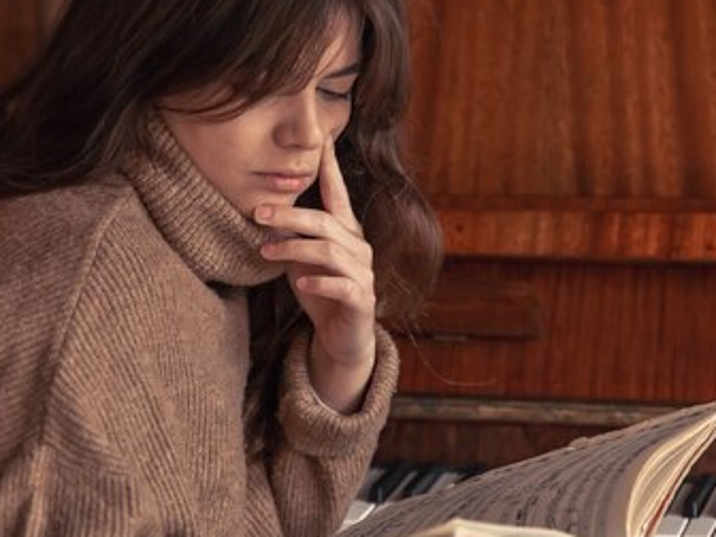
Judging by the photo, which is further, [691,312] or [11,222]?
[691,312]

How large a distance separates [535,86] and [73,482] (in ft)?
3.91

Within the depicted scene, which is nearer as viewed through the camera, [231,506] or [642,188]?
[231,506]

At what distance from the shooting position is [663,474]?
5.79 feet

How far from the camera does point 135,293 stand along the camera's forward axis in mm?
1787

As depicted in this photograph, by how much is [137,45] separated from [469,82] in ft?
3.01

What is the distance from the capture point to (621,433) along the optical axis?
75.3 inches

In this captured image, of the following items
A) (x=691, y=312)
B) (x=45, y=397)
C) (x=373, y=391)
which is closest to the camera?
(x=45, y=397)

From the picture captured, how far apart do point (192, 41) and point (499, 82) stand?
3.02 feet

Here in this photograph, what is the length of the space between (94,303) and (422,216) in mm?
554

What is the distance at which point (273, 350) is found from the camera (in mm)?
2189

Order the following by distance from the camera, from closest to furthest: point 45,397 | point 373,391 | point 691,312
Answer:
point 45,397, point 373,391, point 691,312

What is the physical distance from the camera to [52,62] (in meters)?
1.95

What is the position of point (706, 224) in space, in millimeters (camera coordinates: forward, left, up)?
(2611, -412, 52)

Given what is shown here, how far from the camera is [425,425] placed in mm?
2705

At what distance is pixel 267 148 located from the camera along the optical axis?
6.23 ft

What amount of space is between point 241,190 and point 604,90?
0.88 m

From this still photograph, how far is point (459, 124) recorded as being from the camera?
2738mm

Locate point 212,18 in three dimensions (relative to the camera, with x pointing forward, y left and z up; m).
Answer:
(1.84, 0.12, 0.21)

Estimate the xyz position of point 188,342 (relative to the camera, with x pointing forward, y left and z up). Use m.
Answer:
(1.86, 0.14, -0.06)

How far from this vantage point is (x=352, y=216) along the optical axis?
205cm

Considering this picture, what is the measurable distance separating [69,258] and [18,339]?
9 centimetres

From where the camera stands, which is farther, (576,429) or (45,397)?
(576,429)
